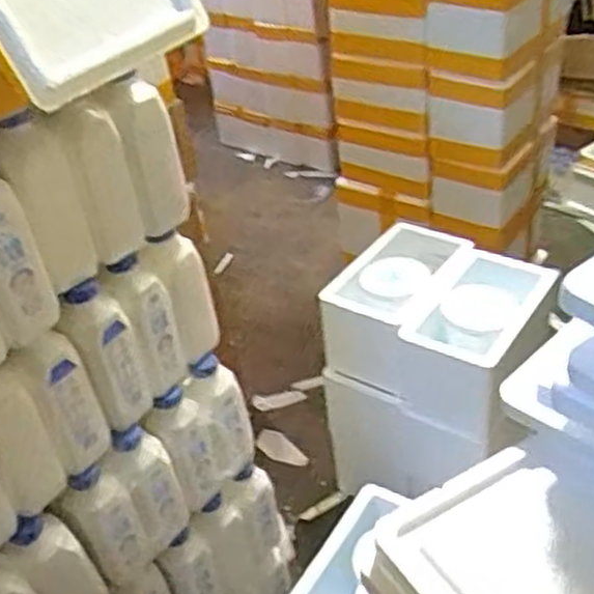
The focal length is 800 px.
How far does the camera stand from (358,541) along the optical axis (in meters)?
1.129

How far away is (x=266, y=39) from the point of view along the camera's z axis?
247.9cm

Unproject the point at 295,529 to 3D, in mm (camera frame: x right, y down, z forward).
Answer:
(-2, 457, 1561)

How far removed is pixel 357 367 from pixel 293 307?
684 millimetres

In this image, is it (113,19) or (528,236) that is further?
(528,236)

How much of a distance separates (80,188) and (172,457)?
0.375 meters

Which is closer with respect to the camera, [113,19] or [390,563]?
[390,563]

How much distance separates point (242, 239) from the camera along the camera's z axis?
237.6 centimetres

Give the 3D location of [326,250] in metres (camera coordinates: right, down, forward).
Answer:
(0.077, -0.123, 2.120)

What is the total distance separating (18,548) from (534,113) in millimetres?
1272

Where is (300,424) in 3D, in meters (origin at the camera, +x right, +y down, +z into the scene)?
(0.007, 0.290, 1.809)

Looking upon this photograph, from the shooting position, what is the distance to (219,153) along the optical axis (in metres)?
2.820

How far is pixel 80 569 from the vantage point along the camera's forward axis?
0.954 m

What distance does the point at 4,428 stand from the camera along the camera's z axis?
828 millimetres

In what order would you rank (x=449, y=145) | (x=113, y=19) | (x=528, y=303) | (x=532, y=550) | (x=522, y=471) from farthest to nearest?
(x=449, y=145)
(x=528, y=303)
(x=113, y=19)
(x=522, y=471)
(x=532, y=550)

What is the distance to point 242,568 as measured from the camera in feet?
3.957

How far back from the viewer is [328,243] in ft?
6.998

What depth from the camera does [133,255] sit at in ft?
3.076

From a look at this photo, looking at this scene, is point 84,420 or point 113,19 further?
point 84,420

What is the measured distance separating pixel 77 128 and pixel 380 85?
2.734 feet

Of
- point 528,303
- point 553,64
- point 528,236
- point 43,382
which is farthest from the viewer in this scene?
point 528,236

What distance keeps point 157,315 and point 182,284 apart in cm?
6.0

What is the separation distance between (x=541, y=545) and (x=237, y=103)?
2.333 m
